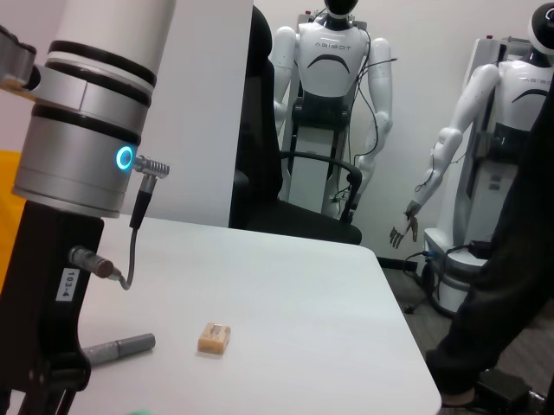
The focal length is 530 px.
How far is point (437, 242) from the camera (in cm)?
270.7
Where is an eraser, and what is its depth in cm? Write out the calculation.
Pixel: (214, 337)
Endpoints: (201, 336), (228, 341)
Size in the image = √((228 - 201)² + (341 - 336)²) = 27 px
Real size ≈ 2.4 cm
Depth = focal length × real size / size in the image = 530 × 2.4 / 27 = 47.1 cm
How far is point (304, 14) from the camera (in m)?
2.579
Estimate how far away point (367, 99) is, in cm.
256.5
